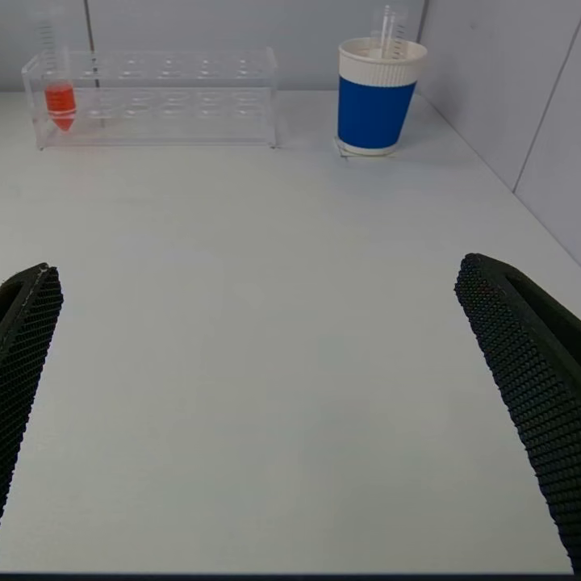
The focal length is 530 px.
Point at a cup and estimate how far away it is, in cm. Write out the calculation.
Location: (378, 79)
Opposite edges: (380, 155), (382, 58)
Size in the image = √((382 − 380)² + (155 − 58)²) = 97 px
Actual size ≈ 8.9 cm
Distance from the camera = focal length × actual size ÷ size in the image = 530 × 8.9 ÷ 97 = 48.6 cm
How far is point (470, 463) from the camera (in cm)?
24.3
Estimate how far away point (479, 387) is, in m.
0.279
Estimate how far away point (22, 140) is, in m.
0.537
